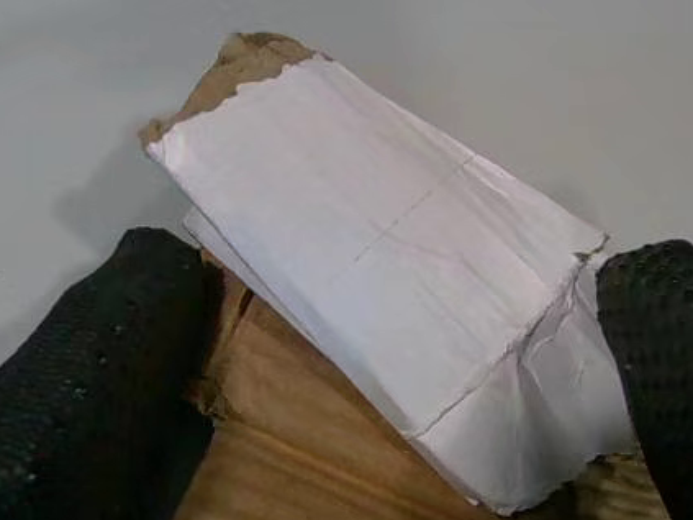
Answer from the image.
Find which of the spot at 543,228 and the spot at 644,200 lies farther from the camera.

The spot at 644,200.

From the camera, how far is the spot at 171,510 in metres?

0.086 metres.

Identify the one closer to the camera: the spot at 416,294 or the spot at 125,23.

The spot at 416,294.

